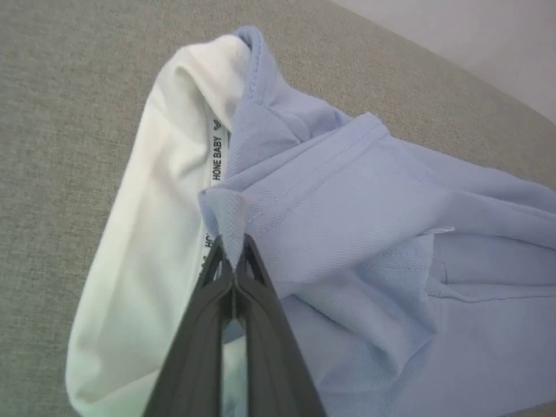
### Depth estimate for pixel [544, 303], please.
0.252 m

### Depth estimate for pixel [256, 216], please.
0.125 m

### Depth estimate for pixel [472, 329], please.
0.206 m

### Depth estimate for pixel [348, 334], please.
0.150 m

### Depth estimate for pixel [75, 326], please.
0.101 m

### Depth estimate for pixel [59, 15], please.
0.152 m

